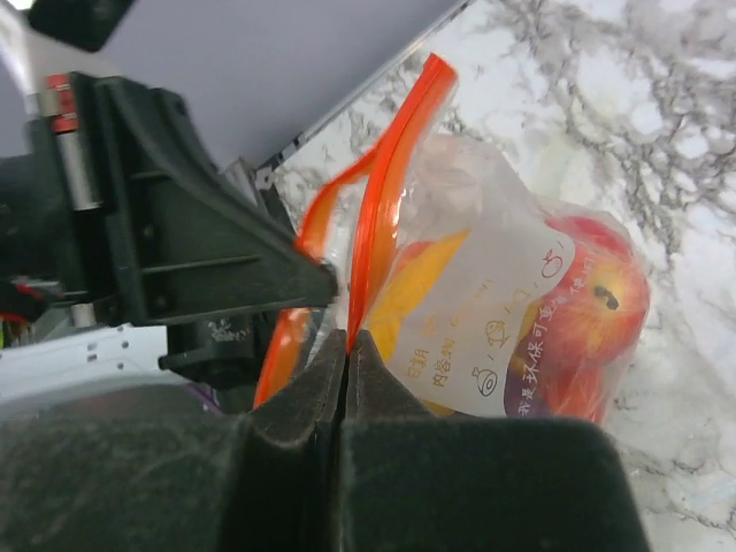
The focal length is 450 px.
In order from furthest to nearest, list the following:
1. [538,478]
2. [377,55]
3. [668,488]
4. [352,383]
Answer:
[377,55] → [668,488] → [352,383] → [538,478]

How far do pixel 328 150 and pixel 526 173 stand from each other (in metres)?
0.25

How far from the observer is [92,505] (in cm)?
3.0

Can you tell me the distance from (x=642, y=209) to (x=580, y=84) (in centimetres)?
14.2

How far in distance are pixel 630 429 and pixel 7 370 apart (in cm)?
51.2

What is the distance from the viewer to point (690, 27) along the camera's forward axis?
1.289 feet

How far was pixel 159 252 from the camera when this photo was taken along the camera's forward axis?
0.19 m

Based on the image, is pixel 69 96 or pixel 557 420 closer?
pixel 557 420

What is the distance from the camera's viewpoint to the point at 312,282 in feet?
0.63

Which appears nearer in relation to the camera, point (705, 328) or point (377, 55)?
point (705, 328)

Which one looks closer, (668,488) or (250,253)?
(250,253)

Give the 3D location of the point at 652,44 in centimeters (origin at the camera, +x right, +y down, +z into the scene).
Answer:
(25.5, -21.2, 40.4)

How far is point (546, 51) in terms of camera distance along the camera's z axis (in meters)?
0.45

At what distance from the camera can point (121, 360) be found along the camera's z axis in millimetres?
382

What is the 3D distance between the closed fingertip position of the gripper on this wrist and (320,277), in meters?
0.05

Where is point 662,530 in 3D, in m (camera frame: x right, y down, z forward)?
(0.205, 0.177, 0.313)

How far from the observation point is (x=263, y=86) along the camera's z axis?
1.831 feet

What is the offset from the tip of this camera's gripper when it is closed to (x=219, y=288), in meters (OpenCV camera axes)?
(-0.060, -0.015, 0.047)

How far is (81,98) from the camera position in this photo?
16.7 cm

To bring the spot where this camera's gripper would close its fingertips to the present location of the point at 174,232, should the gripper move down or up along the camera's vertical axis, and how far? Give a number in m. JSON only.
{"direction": "up", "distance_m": 0.039}

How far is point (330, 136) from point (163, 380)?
34.5cm

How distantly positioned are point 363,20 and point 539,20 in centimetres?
20.2

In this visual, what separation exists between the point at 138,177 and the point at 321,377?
135 mm

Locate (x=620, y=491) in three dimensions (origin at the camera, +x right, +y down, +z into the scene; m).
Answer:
(0.017, 0.015, 0.031)

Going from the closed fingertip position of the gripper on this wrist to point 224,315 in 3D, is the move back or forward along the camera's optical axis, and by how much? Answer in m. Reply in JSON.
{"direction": "forward", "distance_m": 0.046}

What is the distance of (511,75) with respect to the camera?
18.33 inches

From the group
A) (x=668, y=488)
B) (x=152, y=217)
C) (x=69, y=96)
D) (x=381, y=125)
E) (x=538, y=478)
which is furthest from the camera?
(x=381, y=125)
